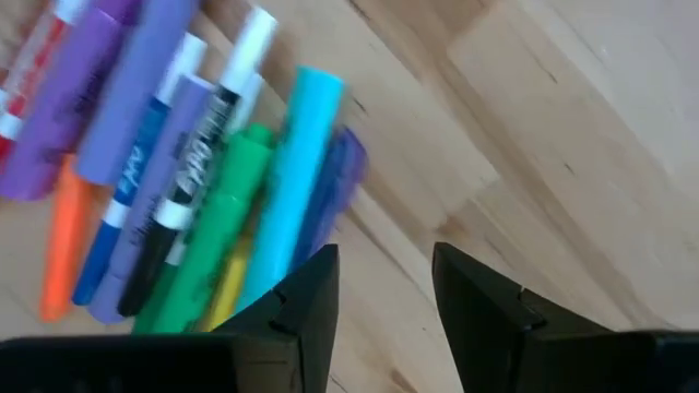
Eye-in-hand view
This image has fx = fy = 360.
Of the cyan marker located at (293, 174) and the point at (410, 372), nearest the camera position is the cyan marker located at (293, 174).
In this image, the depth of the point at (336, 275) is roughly 3.6 in.
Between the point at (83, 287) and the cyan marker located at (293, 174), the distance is 4.6 in.
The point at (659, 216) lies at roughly 5.1 in from the camera.
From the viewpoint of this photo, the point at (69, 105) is 5.8 in away.
